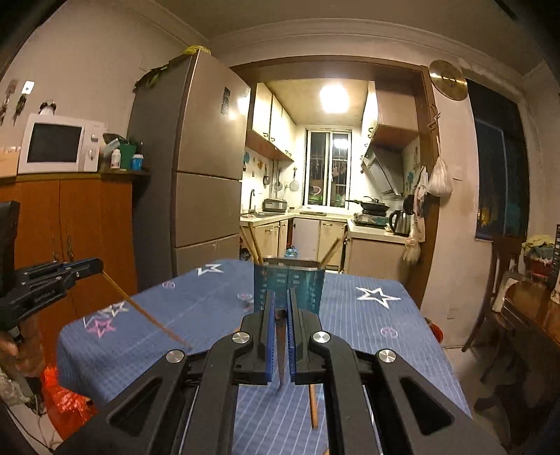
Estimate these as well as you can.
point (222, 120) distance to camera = 1054 millimetres
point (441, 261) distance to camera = 1138 millimetres
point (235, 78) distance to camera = 1056 millimetres
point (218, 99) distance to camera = 977 millimetres
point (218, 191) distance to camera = 1149 millimetres
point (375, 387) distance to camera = 53 millimetres
